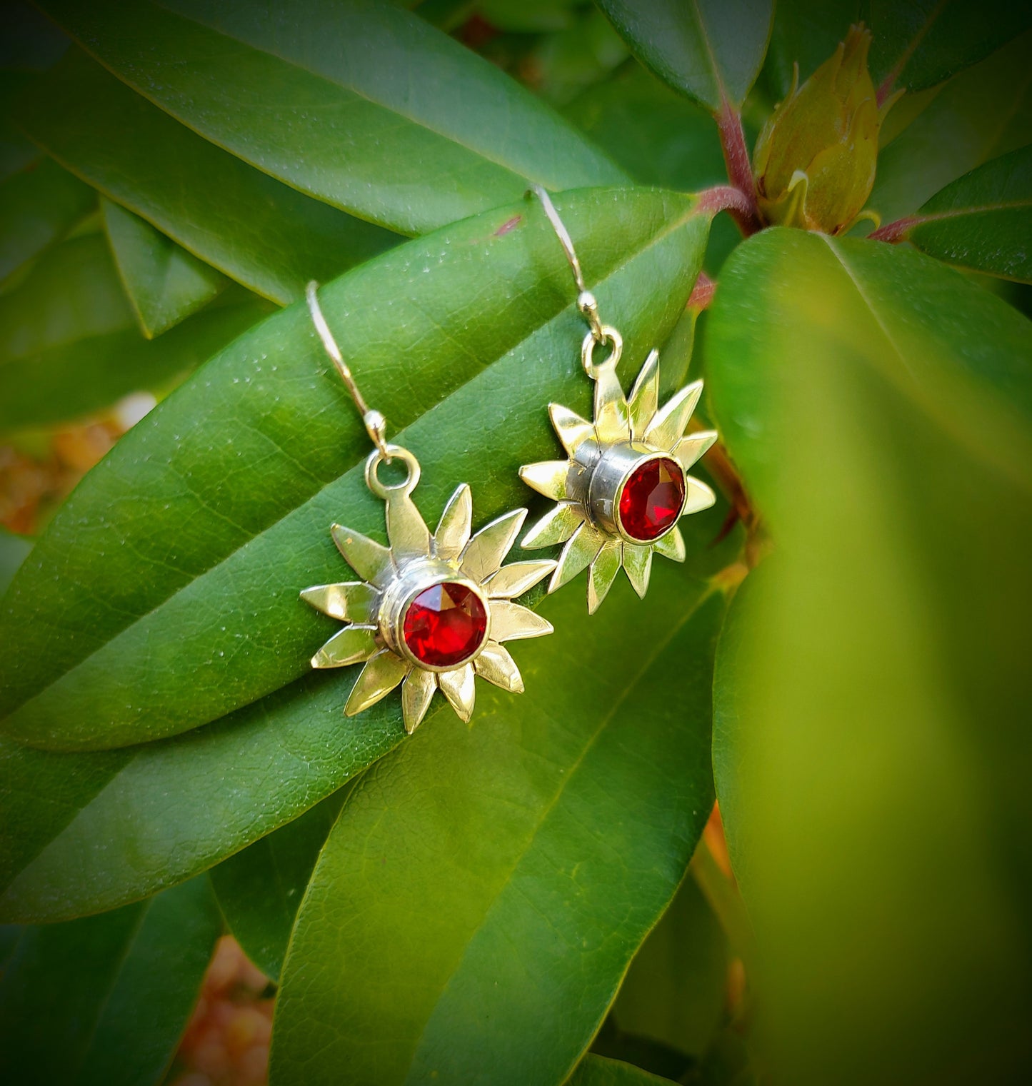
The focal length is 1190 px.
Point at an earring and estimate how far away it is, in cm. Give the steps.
Pixel: (421, 589)
Edges: (311, 283), (464, 719)
Size in the image = sqrt((464 - 311)^2 + (719 - 283)^2) = 462 px
Real size ≈ 4.1 cm
Distance = focal length * real size / size in the image = 1190 * 4.1 / 462 = 10.6 cm
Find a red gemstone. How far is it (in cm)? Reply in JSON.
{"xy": [446, 625], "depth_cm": 10.5}
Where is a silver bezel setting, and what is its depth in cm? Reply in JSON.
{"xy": [408, 595], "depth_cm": 10.4}
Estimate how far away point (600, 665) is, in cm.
12.5
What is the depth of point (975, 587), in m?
0.092
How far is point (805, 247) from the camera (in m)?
0.109
